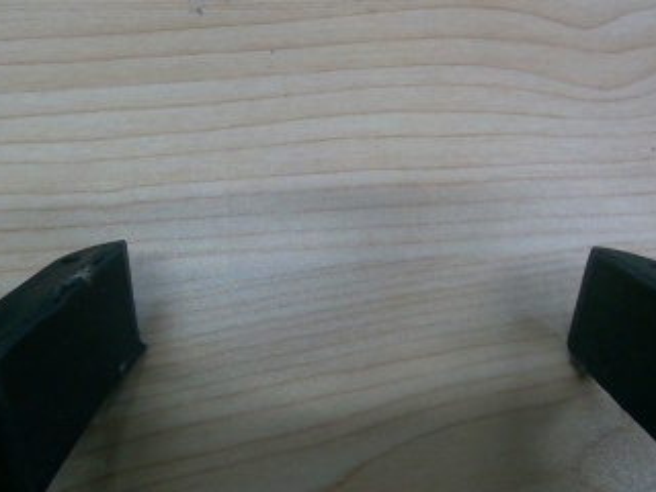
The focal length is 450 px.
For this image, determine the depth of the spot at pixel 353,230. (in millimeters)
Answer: Roughly 108 mm
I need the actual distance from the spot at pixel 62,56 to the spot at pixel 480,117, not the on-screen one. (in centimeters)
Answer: Roughly 12.3 cm
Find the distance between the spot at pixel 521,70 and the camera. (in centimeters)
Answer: Roughly 13.0 cm
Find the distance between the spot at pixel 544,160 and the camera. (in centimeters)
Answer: Roughly 11.7 cm
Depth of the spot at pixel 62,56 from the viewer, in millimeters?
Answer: Roughly 129 mm
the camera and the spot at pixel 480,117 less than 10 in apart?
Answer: Yes
